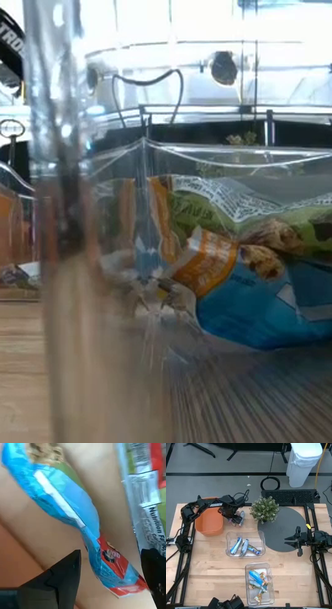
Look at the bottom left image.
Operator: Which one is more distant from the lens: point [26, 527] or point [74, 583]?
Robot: point [26, 527]
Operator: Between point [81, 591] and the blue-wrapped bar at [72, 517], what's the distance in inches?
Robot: 3.2
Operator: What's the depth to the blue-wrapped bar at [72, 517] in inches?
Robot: 3.6
